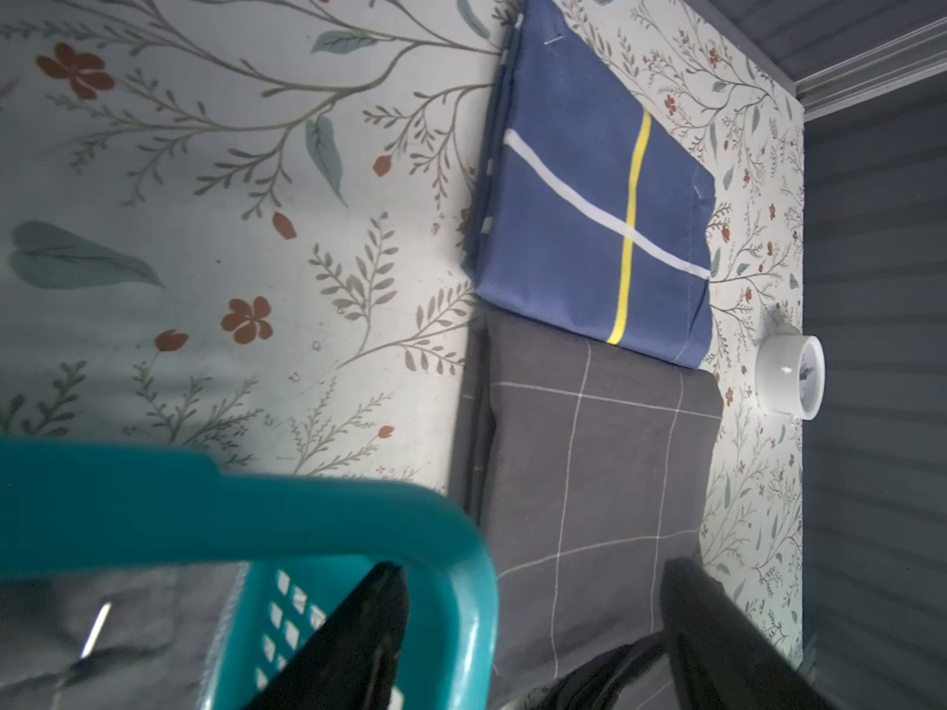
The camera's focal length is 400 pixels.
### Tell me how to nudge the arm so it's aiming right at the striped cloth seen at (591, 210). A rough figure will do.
4 centimeters to the right and 5 centimeters up, then it's aligned.

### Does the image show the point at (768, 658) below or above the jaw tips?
In the image, the point at (768, 658) is below the jaw tips.

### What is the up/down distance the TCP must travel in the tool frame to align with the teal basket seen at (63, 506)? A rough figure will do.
Just 5 centimeters up.

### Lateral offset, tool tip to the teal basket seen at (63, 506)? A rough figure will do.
Close to 6 centimeters to the left.

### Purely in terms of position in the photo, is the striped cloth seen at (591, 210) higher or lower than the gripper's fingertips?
The striped cloth seen at (591, 210) is higher in the photo.

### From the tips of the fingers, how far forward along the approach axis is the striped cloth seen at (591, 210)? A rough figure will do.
18 centimeters along the approach axis.

